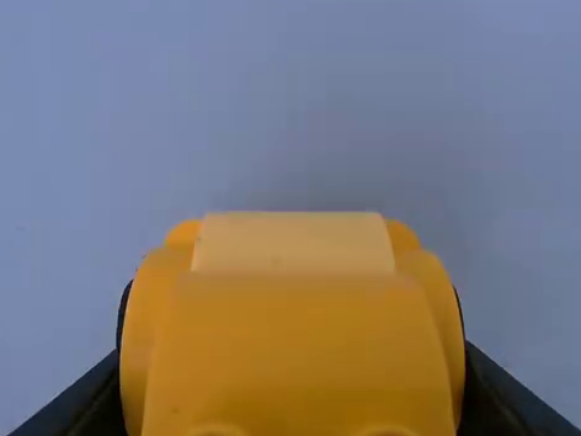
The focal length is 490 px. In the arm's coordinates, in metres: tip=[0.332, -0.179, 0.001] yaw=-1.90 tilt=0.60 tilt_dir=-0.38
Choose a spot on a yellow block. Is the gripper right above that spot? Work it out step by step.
Yellow block: at (299, 362)
Where the gripper would land: (291, 372)
Error right in the image ≈ 0.001 m
Error up in the image ≈ 0.008 m
Image right, in the arm's axes = (cos(yaw), sin(yaw)) = (cos(-1.90), sin(-1.90)) = (-0.323, -0.946)
Image up, in the arm's axes = (-sin(yaw), cos(yaw)) = (0.946, -0.323)
Move = error right * image right + error up * image up = 0.001 * (-0.323, -0.946) + 0.008 * (0.946, -0.323) = (0.007, -0.004) m
New position = tip + move = (0.332, -0.179) + (0.007, -0.004) = (0.339, -0.183) m
Length of the move = sqrt(0.007^2 + (-0.004)^2) = 0.008 m
Lined up (within 0.02 m)? 0.008 < 0.02, so yes
